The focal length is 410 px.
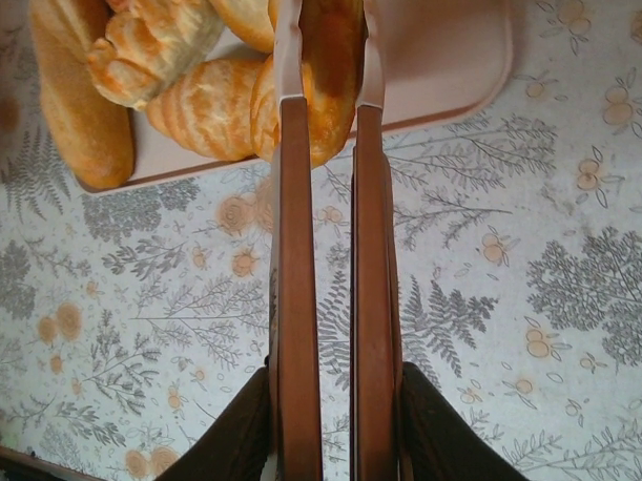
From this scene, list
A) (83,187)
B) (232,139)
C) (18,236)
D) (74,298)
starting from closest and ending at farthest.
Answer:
1. (232,139)
2. (83,187)
3. (74,298)
4. (18,236)

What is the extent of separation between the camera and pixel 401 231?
0.863 feet

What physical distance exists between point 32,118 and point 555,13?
0.483m

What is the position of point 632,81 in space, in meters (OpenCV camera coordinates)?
(0.159, -0.081, 0.207)

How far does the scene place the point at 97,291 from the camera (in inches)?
15.70

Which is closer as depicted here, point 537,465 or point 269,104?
point 269,104

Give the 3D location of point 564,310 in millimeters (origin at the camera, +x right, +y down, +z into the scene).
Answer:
(136, 39, 224)

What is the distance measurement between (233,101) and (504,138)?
16.7 cm

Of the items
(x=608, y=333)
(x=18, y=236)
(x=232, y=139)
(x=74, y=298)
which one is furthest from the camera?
(x=18, y=236)

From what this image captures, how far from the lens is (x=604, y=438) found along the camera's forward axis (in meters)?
0.218

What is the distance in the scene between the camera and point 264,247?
310 millimetres

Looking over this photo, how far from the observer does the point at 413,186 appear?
10.18 inches

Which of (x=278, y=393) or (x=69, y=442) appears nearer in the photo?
(x=278, y=393)

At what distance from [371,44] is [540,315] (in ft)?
0.603

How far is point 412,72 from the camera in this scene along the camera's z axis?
0.253 meters

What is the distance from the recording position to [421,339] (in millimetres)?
260

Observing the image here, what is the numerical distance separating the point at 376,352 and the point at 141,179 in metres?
0.335

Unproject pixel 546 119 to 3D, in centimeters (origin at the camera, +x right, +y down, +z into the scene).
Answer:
(12.5, -6.7, 22.4)

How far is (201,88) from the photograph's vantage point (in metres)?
0.268

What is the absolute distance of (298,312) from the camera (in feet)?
0.267

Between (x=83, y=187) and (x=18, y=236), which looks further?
(x=18, y=236)

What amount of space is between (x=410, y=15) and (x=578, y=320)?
20.5 cm

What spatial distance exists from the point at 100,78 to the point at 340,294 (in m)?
0.241
